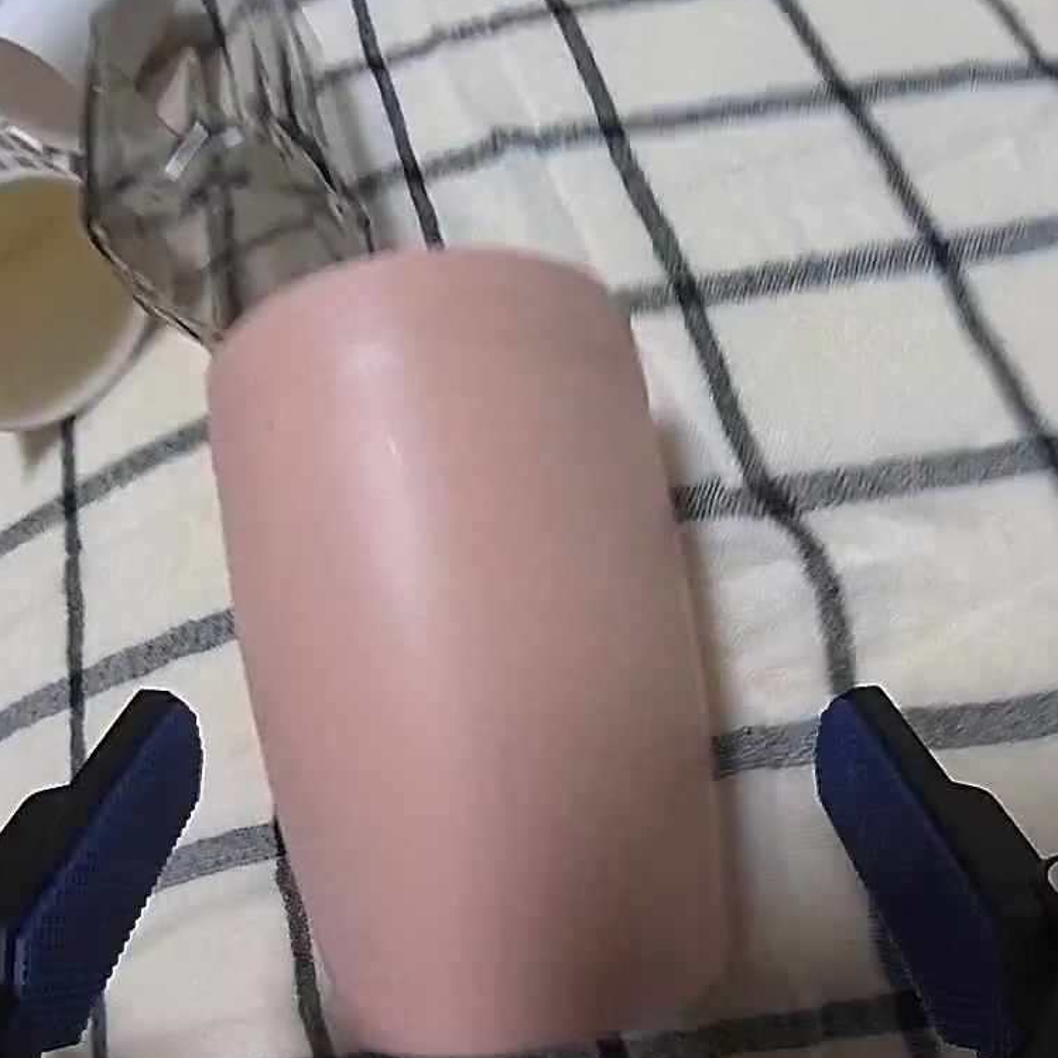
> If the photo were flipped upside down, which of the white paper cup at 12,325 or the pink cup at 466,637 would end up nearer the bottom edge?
the white paper cup
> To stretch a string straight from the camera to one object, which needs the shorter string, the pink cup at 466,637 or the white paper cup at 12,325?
the pink cup
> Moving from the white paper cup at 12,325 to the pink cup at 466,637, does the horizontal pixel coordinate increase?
yes
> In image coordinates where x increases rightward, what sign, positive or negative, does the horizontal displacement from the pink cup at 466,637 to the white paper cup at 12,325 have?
negative
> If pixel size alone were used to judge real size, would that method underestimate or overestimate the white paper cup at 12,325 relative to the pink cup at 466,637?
underestimate
